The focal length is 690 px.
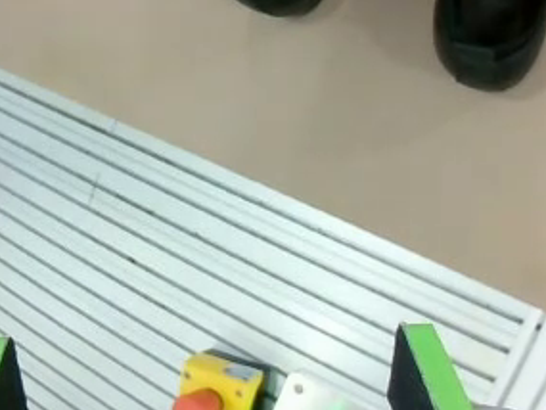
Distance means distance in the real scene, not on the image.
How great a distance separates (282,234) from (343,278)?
0.07m

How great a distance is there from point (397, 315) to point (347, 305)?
50 millimetres

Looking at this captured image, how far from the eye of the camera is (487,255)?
0.48 m

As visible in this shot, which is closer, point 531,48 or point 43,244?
point 531,48

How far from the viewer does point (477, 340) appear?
2.025 feet

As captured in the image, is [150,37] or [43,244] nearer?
[150,37]

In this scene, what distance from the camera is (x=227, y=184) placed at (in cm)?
70.4

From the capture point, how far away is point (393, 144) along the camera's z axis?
500mm

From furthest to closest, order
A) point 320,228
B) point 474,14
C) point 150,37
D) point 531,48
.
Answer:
point 320,228, point 150,37, point 474,14, point 531,48

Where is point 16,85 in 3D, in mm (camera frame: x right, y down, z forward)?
(-314, -145, 807)

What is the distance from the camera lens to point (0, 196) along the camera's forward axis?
83.3cm

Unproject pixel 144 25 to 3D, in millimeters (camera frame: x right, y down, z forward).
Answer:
(-108, -152, 572)

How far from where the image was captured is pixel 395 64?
0.49 meters

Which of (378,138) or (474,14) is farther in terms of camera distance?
(378,138)

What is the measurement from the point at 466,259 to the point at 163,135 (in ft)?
0.87

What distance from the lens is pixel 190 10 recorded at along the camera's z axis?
553mm

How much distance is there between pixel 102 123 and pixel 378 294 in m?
0.35

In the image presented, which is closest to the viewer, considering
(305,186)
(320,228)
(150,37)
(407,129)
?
(407,129)

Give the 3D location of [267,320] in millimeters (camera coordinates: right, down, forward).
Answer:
(-5, 117, 700)

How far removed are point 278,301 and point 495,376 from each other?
0.737ft

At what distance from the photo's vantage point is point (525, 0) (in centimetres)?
41.3

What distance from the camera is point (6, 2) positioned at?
629 mm
